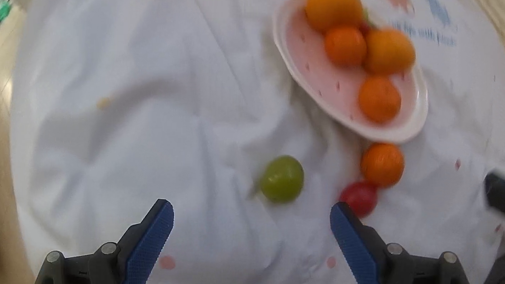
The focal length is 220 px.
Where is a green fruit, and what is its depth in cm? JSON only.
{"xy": [282, 178], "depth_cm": 14.5}
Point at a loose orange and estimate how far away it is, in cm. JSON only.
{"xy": [382, 164], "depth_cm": 15.6}
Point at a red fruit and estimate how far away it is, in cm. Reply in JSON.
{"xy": [359, 197], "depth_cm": 15.8}
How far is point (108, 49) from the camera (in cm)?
15.2
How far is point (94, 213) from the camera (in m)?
0.124
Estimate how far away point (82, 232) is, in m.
0.116
